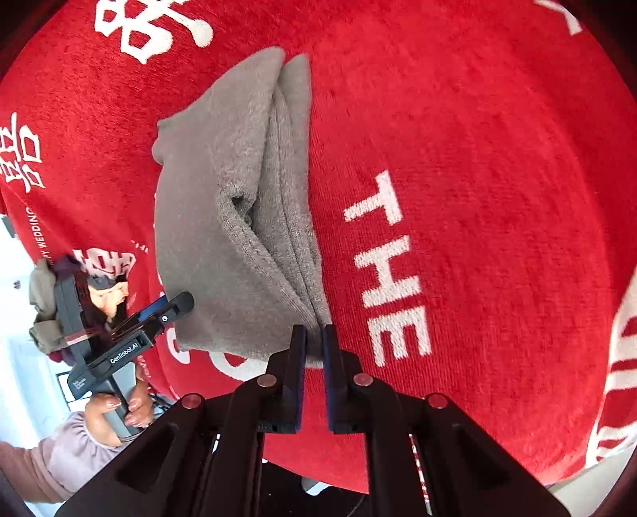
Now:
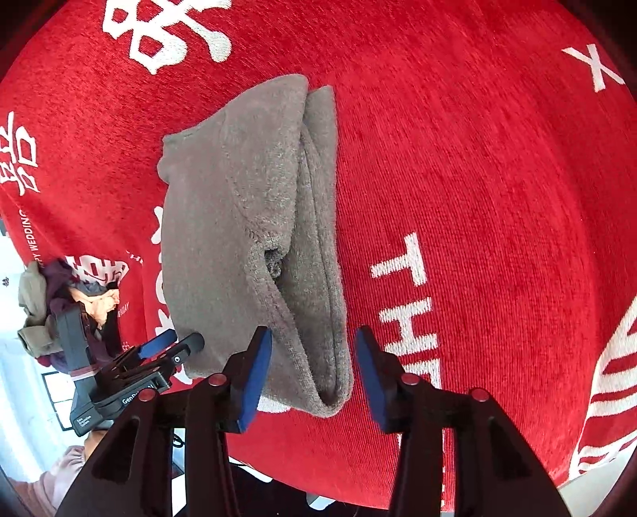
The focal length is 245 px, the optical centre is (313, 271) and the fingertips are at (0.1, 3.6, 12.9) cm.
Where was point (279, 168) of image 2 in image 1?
[248, 123]
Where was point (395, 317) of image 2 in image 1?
[372, 260]
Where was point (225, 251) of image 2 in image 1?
[206, 210]
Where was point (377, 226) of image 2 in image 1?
[348, 170]
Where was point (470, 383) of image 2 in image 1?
[462, 337]
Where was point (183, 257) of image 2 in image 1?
[172, 225]
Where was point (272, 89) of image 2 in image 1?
[250, 62]
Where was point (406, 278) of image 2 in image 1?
[380, 218]
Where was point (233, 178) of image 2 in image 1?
[211, 142]
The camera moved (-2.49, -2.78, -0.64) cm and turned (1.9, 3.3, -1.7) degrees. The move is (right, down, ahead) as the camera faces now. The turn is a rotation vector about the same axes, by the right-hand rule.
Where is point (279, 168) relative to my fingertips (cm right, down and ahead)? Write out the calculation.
In image 1: (248, 123)
Lens distortion: too large to triangulate
Depth by eye: about 14.0 cm
Right of the camera: about -2.1 cm
Down from the camera: about -6.4 cm
Offset = (right, down, depth) - fingertips = (-2.1, -6.4, 14.0) - (0.1, 3.6, 12.9) = (-2.2, -10.0, 1.1) cm
Between the fingers? no
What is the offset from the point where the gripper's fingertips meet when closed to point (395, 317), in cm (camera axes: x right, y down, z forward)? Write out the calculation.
In image 1: (372, 260)
Lens distortion: small
Without the rotation = (372, 260) rotated by (-1.9, -3.3, 1.7) degrees = (357, 270)
Parallax in y = 270 - 317 = -47 px
Pixels from centre = 270 - 271 = -1 px
Depth = (focal length * move down - pixels from centre * move ahead) / parallax = (245 * (-2.78) - (-1) * (-0.64)) / (-47) = (-681.1 - 0.64) / (-47) = -681.74 / (-47) = 14.5 cm
Right of the camera: about 5.2 cm
Down from the camera: about 2.8 cm
Offset = (right, down, depth) - fingertips = (5.2, 2.8, 14.5) - (0.1, 3.6, 12.9) = (5.1, -0.8, 1.6) cm
Between the fingers? no
